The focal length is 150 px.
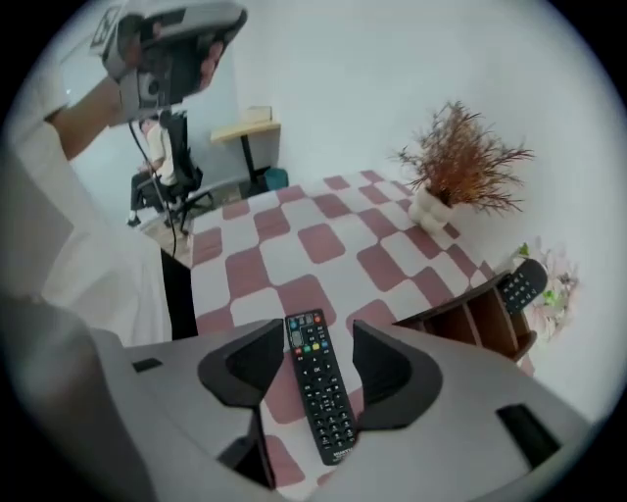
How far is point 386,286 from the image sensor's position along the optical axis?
22.8cm

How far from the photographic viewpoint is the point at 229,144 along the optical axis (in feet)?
4.420

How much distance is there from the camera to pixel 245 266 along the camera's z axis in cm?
23.6

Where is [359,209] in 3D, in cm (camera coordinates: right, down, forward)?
(9.9, -9.4, 33.6)

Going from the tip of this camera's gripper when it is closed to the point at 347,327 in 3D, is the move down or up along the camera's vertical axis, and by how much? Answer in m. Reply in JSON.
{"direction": "down", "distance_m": 0.056}

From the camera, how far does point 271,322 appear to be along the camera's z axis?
0.293ft

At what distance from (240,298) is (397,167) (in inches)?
21.57

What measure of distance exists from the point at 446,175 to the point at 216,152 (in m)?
2.052

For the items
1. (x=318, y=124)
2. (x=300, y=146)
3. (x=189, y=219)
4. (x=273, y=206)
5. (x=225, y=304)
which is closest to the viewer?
(x=225, y=304)

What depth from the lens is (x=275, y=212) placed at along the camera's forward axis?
31.6cm

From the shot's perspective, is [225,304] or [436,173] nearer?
[225,304]

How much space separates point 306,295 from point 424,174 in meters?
0.345

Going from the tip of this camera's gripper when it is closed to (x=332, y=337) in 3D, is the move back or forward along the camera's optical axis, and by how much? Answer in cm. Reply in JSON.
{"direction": "forward", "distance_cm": 7.5}

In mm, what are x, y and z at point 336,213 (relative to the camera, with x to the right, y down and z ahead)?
(44, -80, 324)

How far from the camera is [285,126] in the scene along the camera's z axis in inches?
39.07

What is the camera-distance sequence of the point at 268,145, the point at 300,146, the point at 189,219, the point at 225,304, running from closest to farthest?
the point at 225,304 < the point at 300,146 < the point at 189,219 < the point at 268,145

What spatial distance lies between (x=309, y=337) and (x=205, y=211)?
1872 millimetres

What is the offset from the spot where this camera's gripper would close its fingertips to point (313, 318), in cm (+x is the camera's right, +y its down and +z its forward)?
(0.3, 3.4, 7.0)

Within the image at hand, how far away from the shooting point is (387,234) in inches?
11.61

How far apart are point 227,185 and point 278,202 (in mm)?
1902

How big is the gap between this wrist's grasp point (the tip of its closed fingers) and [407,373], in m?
0.076

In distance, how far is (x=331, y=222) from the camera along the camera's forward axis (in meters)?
0.306

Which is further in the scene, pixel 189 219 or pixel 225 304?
pixel 189 219

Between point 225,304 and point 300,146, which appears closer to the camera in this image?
point 225,304

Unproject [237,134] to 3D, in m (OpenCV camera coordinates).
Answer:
(-0.666, -0.961, 0.975)

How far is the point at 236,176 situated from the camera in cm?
168.7

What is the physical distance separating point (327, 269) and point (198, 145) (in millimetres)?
2013
